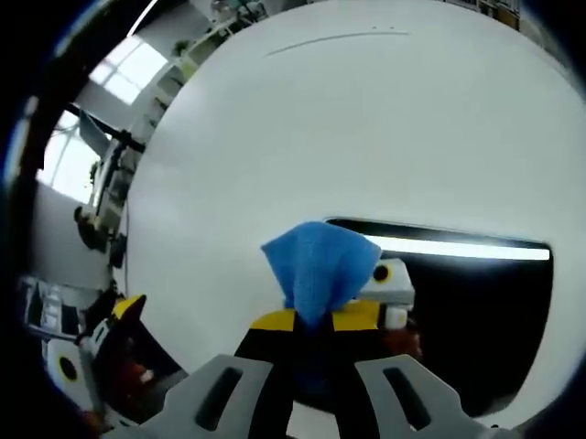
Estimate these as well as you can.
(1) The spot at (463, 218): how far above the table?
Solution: About 0.0 centimetres.
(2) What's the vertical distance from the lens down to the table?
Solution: About 14.1 centimetres.
